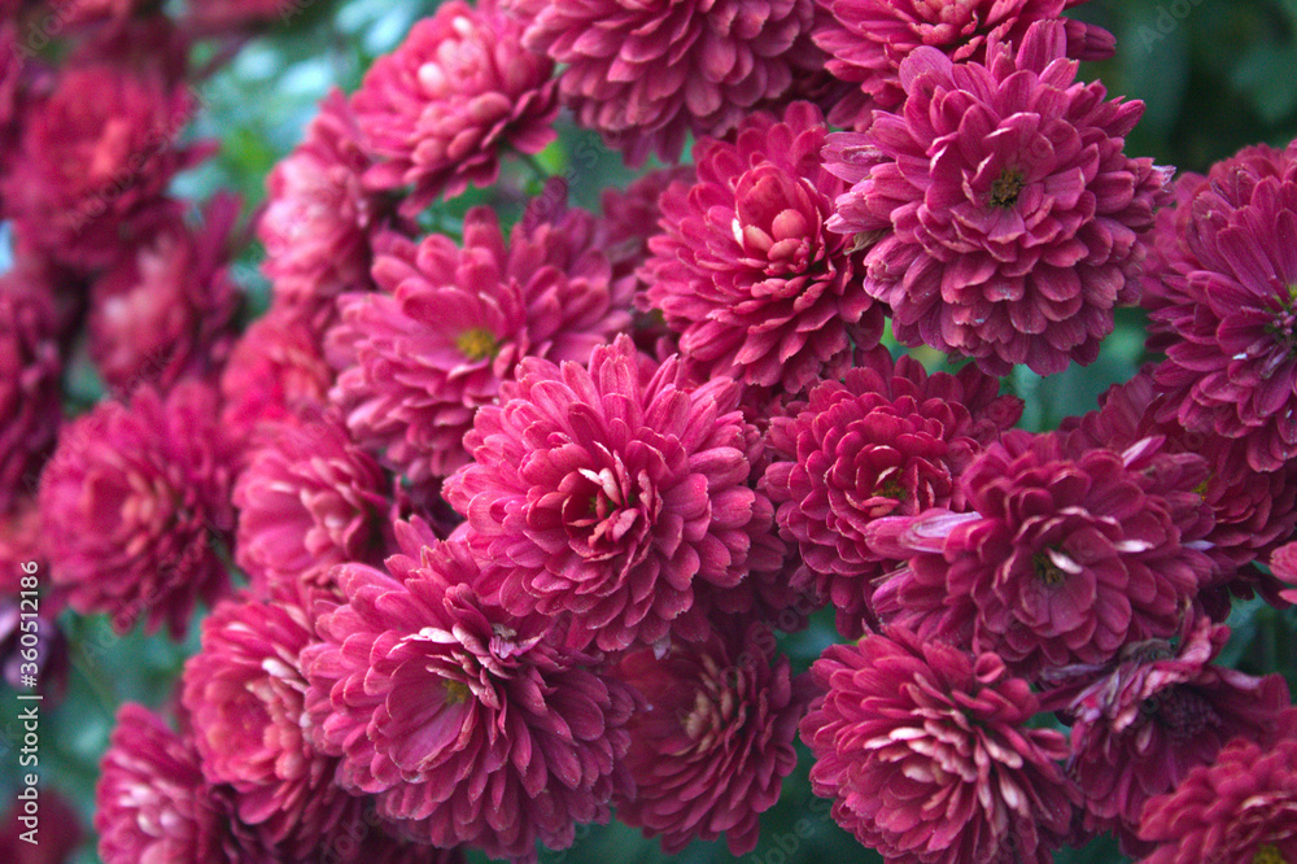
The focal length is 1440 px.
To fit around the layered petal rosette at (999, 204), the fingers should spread 5.8 centimeters.
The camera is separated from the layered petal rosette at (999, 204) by 25.2 centimeters.
